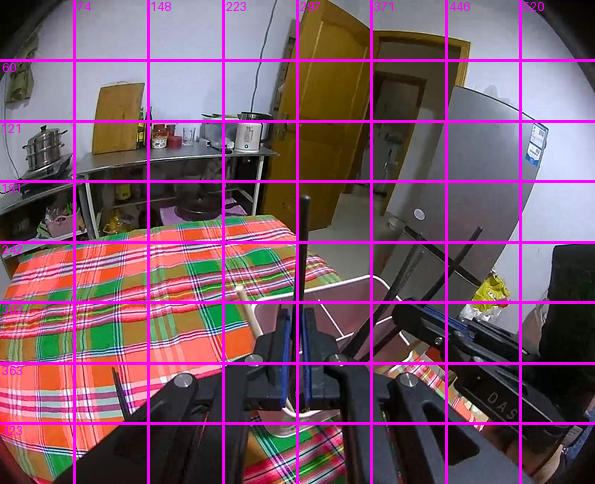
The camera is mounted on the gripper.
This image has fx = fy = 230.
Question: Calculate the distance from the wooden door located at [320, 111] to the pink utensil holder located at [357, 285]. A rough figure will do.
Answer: 155 centimetres.

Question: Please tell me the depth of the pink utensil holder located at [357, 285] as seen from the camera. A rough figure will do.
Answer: 24 centimetres.

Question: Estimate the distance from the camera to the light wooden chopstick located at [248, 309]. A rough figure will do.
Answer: 11 centimetres.

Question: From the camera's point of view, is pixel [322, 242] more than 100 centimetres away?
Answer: Yes.

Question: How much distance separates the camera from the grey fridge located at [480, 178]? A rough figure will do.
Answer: 67 centimetres.

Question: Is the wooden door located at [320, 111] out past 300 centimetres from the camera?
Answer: No.

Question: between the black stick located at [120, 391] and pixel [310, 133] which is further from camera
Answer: Pixel [310, 133].

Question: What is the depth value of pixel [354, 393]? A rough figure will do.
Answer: 6 centimetres.

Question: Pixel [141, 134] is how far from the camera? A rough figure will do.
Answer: 103 centimetres.

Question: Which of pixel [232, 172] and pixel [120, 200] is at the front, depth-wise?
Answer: Pixel [120, 200].

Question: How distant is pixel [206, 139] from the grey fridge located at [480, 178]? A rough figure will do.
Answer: 155 centimetres.

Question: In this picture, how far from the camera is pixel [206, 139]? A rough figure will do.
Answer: 129 centimetres.

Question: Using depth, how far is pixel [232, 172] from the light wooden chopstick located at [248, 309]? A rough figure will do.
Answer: 162 centimetres.

